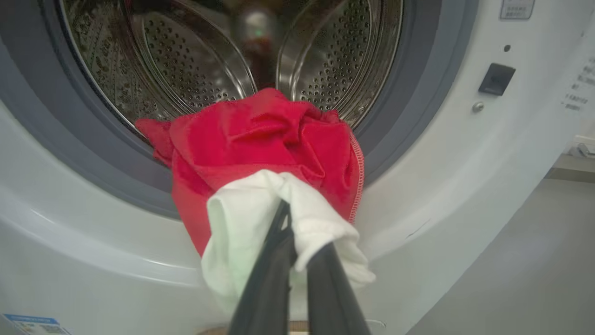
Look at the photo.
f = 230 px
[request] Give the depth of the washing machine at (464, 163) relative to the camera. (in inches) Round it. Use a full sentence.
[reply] Measured from the camera, the washing machine at (464, 163) is 8 inches away.
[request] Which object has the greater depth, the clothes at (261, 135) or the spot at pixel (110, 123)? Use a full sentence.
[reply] Given the clothes at (261, 135) and the spot at pixel (110, 123), the farther one from the lens is the spot at pixel (110, 123).
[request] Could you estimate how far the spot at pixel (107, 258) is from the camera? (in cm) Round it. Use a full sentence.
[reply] The range from the camera to the spot at pixel (107, 258) is 22 centimetres.
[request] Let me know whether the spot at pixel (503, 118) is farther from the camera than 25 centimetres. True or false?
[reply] False.
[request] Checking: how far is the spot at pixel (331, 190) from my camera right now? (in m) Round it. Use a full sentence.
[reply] In camera coordinates, the spot at pixel (331, 190) has a depth of 0.17 metres.
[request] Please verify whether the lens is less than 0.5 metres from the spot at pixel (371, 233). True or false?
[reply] True.
